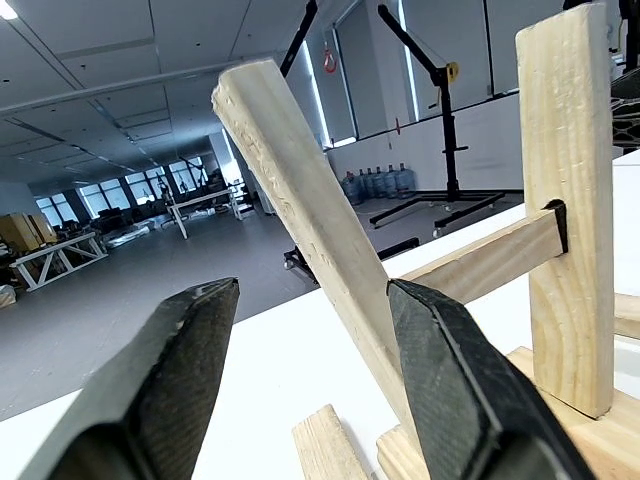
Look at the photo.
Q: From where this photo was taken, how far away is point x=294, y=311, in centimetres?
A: The camera sees point x=294, y=311 at a depth of 43 centimetres.
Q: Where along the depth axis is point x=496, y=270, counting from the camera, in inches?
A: The distance between the lens and point x=496, y=270 is 6 inches.
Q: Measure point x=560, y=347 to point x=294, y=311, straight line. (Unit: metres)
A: As the crow flies, point x=560, y=347 to point x=294, y=311 is 0.31 metres.
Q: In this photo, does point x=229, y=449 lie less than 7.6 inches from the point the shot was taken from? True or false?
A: false
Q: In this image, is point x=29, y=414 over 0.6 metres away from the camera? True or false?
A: false
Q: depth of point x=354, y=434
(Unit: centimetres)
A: Measured from the camera, point x=354, y=434 is 23 centimetres away.
